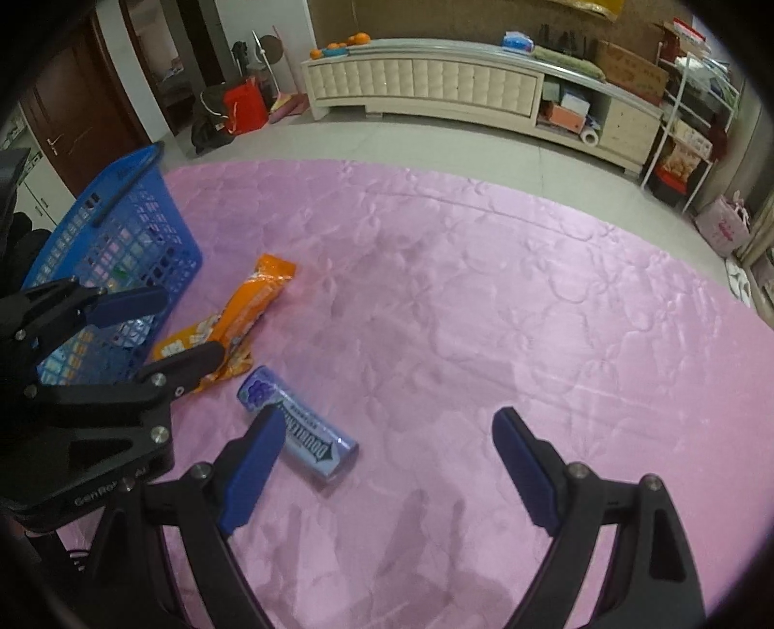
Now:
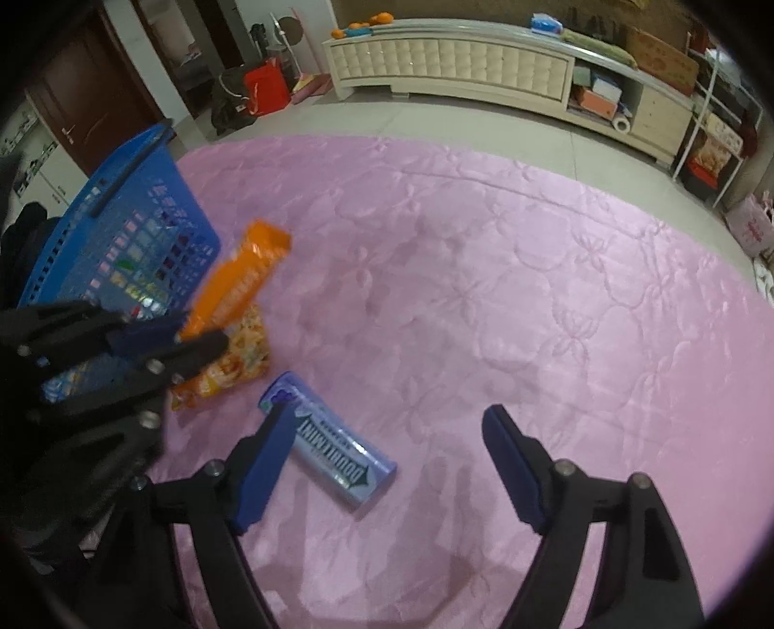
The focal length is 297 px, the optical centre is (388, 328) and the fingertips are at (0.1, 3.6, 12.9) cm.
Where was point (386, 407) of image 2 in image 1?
[349, 393]
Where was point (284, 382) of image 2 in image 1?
[259, 374]
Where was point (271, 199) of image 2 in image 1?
[249, 218]
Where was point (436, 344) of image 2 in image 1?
[391, 339]
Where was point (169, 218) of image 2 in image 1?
[158, 233]
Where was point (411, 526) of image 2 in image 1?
[376, 501]
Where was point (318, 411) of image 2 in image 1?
[288, 398]
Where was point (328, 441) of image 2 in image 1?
[297, 422]
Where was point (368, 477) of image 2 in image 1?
[332, 453]
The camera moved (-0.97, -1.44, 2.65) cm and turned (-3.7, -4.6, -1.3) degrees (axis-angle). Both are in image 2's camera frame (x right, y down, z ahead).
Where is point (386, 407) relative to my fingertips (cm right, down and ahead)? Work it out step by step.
Match in image 1: (349, 393)
Lens distortion: small
Without the rotation = (349, 393) rotated by (3.7, 4.6, 1.3) degrees = (372, 372)
Disparity in y = 372 − 407 = -35 px
Pixels from centre = 372 − 328 = 44 px
Depth = (focal length × move down − pixels from centre × move ahead) / disparity = (297 × (-1.44) − 44 × 2.65) / (-35) = (-427.68 − 116.6) / (-35) = -544.28 / (-35) = 15.6 cm
Right of the camera = (x − centre x) × depth / focal length = (386 − 388) × 15.6 / 297 = -0.1 cm
Down from the camera = (y − centre y) × depth / focal length = (407 − 328) × 15.6 / 297 = 4.1 cm
Offset = (right, down, depth) − fingertips = (-0.1, 4.1, 15.6) − (0.1, 3.6, 12.9) = (-0.2, 0.5, 2.7) cm
Would the fingertips close on that exact spot? no
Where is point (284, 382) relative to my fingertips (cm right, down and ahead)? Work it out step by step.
Match in image 1: (259, 374)
Lens distortion: small
Without the rotation = (259, 374) rotated by (3.7, 4.6, 1.3) degrees = (287, 351)
Disparity in y = 351 − 382 = -31 px
Pixels from centre = 351 − 328 = 23 px
Depth = (focal length × move down − pixels from centre × move ahead) / disparity = (297 × (-1.44) − 23 × 2.65) / (-31) = (-427.68 − 60.95) / (-31) = -488.63 / (-31) = 15.8 cm
Right of the camera ≈ -5.9 cm
Down from the camera ≈ 3.0 cm
Offset = (right, down, depth) − fingertips = (-5.9, 3.0, 15.8) − (0.1, 3.6, 12.9) = (-6.0, -0.6, 2.9) cm
Would the fingertips close on that exact spot? no
